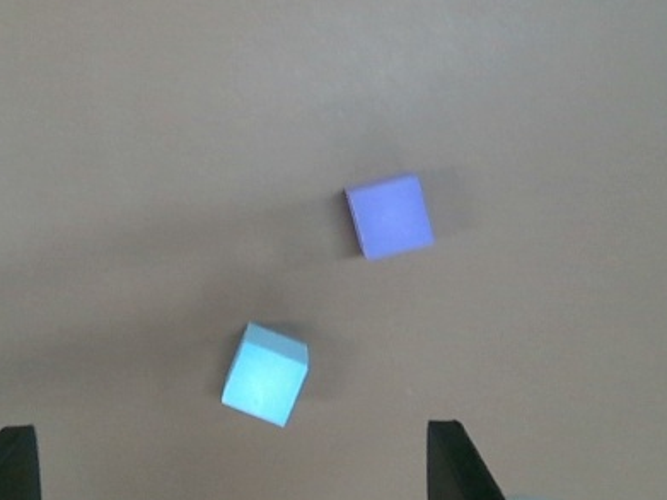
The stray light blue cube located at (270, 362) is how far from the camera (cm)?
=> 57.3 centimetres
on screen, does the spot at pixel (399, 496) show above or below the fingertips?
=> below
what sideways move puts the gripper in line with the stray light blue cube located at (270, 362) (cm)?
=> right 0.9 centimetres
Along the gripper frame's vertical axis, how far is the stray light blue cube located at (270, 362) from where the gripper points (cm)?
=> down 13.3 centimetres
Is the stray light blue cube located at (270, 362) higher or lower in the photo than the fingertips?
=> higher
